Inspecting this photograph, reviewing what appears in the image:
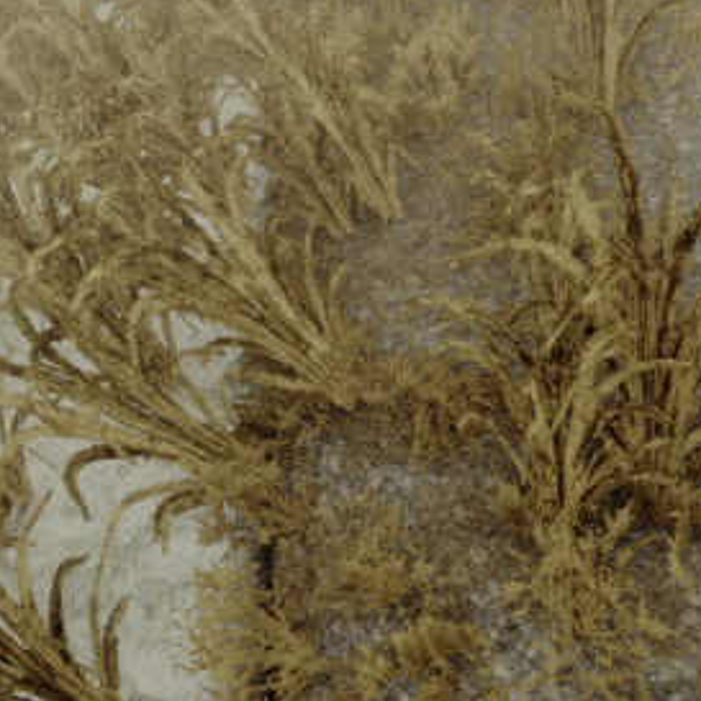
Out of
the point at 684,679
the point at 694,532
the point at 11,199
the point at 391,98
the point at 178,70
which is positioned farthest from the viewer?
the point at 178,70

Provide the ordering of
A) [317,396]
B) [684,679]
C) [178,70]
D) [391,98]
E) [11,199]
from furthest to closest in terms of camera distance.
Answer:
[178,70] → [391,98] → [11,199] → [317,396] → [684,679]

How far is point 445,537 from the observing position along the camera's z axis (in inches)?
136

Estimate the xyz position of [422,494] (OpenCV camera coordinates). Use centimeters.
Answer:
(27, 55, 358)

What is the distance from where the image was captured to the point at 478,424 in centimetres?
330

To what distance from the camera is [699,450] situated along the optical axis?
319 cm

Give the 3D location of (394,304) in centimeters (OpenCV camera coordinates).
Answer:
(19, -26, 419)

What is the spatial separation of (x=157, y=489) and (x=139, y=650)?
0.86m

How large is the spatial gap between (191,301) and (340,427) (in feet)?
3.60

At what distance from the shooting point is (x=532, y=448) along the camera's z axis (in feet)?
9.86

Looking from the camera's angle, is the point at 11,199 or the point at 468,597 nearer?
the point at 468,597

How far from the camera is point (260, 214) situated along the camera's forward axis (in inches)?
204

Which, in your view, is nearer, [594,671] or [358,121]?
[594,671]

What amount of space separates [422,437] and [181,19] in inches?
124

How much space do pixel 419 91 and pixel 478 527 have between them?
8.66 feet

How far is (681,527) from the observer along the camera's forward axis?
3111 mm

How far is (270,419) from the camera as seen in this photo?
408 cm

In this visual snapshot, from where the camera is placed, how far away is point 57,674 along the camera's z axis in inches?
123

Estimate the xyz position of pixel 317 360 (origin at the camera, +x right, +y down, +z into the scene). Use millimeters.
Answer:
(-163, 19, 3564)

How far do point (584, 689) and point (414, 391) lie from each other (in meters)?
1.14

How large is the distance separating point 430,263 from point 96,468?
214cm

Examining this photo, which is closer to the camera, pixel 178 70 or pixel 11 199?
pixel 11 199

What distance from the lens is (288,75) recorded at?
17.0 feet
